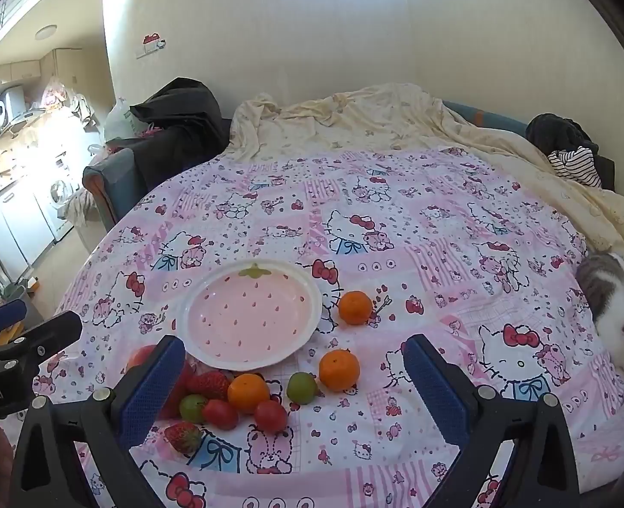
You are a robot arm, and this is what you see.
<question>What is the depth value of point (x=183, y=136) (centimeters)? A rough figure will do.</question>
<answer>100cm</answer>
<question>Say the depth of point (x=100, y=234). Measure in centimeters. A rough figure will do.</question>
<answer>75cm</answer>
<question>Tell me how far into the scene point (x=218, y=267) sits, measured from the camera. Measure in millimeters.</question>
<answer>421mm</answer>
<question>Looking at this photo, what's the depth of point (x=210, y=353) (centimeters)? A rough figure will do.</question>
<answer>29cm</answer>
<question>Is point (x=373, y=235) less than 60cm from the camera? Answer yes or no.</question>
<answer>yes</answer>
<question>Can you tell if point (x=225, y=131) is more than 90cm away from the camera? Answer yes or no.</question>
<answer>yes</answer>
